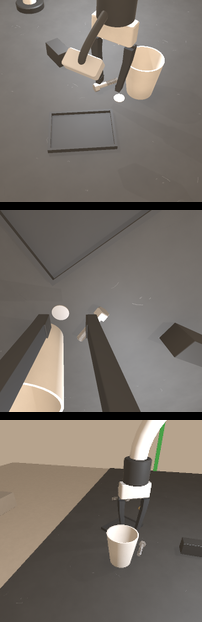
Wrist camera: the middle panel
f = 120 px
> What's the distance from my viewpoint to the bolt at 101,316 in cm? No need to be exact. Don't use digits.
seventeen centimetres
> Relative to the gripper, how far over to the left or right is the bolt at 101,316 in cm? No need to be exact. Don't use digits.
right four centimetres
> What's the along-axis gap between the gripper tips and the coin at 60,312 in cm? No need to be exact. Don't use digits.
five centimetres
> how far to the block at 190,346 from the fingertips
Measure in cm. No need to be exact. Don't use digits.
seventeen centimetres
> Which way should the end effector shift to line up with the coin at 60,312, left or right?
left
